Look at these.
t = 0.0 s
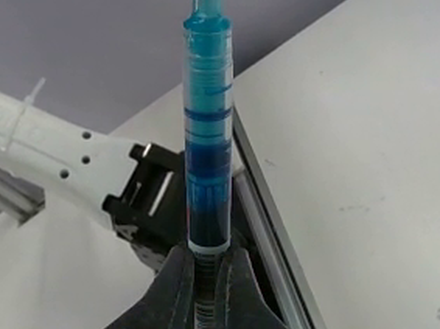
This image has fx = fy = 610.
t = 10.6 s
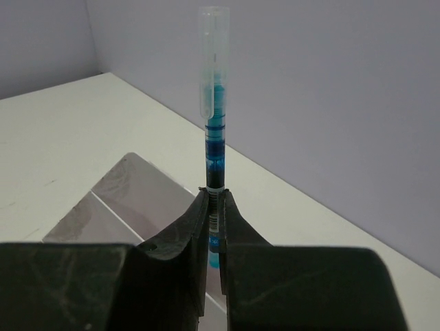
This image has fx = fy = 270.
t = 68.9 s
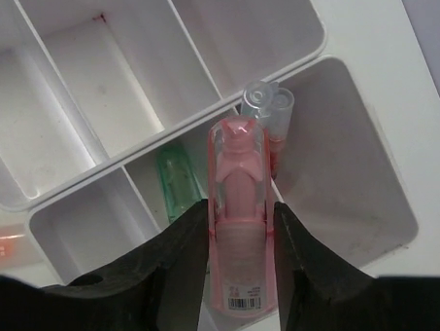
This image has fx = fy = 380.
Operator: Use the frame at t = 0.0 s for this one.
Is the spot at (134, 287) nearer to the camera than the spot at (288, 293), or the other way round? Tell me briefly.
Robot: It's the spot at (288, 293).
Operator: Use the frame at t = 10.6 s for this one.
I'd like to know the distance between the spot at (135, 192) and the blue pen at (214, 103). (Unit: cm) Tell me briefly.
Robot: They're about 18.7 centimetres apart.
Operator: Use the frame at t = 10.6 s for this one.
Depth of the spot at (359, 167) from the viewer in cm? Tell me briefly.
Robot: 34.1 centimetres from the camera.
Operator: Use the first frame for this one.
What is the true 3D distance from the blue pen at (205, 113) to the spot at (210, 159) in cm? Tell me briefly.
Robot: Somewhere around 1.0 centimetres.
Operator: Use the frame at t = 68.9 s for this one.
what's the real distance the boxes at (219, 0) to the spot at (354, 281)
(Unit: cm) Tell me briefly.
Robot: It's about 17.7 centimetres.
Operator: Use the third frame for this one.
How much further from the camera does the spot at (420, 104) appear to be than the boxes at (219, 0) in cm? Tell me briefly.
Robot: My estimate is 14.0 centimetres.
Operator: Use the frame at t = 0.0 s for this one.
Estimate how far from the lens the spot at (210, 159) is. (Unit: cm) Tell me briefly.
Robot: Roughly 12.7 centimetres.
